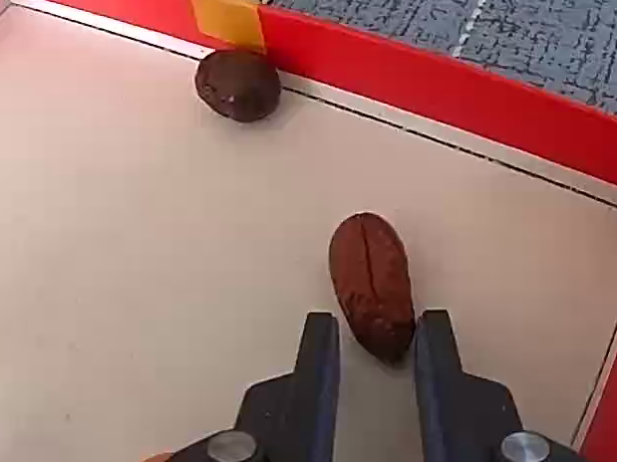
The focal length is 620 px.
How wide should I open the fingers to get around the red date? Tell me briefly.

The red date is approximately 0.6in in width.

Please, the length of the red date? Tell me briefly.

The object referred to as the red date is roughly 1.3in long.

